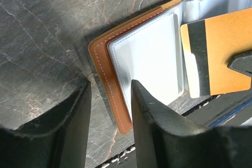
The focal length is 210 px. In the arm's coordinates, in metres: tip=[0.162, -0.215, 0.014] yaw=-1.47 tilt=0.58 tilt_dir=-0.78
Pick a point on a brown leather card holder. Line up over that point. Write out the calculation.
Brown leather card holder: at (100, 60)
Spot straight below the gripper: (108, 81)
Gap right in the image ≈ -0.004 m
Gap up in the image ≈ 0.019 m
Image right, in the arm's axes = (cos(yaw), sin(yaw)) = (cos(-1.47), sin(-1.47)) = (0.101, -0.995)
Image up, in the arm's axes = (-sin(yaw), cos(yaw)) = (0.995, 0.101)
Move = gap right × image right + gap up × image up = -0.004 × (0.101, -0.995) + 0.019 × (0.995, 0.101) = (0.019, 0.006) m
New position = tip + move = (0.162, -0.215) + (0.019, 0.006) = (0.181, -0.209) m
Distance to move = √(0.019² + 0.006²) = 0.01992 m
Lined up already (within 0.02 m)? 0.01992 < 0.02, so yes
